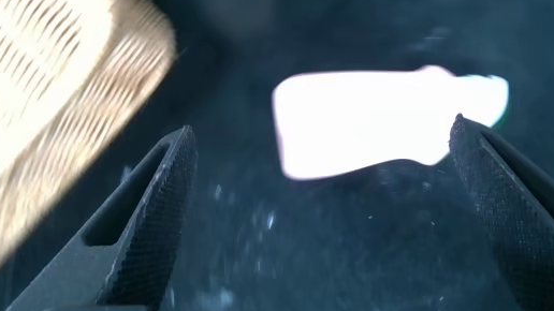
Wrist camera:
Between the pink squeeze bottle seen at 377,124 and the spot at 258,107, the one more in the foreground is the pink squeeze bottle seen at 377,124.
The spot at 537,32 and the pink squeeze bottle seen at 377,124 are 113 mm apart.
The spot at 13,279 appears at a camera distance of 229 mm.
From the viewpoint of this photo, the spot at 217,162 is 210 mm away.
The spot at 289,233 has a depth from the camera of 210 mm.
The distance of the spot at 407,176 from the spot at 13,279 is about 254 mm.
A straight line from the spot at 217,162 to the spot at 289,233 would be 61 mm long.
